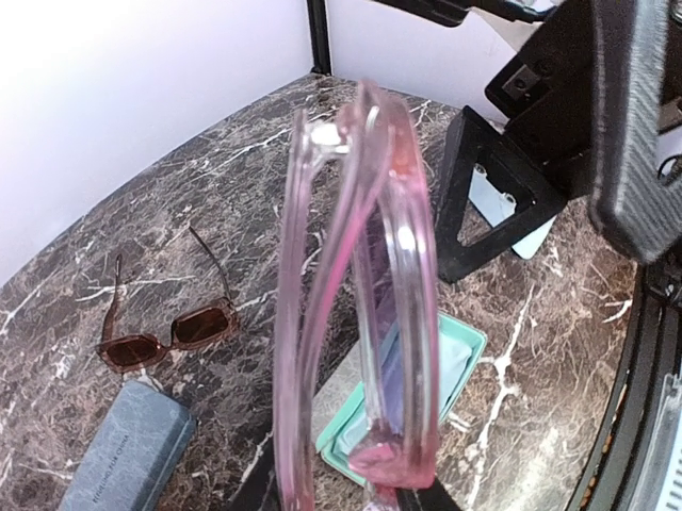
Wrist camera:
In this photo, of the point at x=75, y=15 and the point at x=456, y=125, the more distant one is the point at x=75, y=15.
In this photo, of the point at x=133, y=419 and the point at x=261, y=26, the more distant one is the point at x=261, y=26.
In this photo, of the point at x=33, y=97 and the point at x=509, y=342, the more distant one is the point at x=33, y=97.
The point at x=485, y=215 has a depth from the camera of 407 mm.
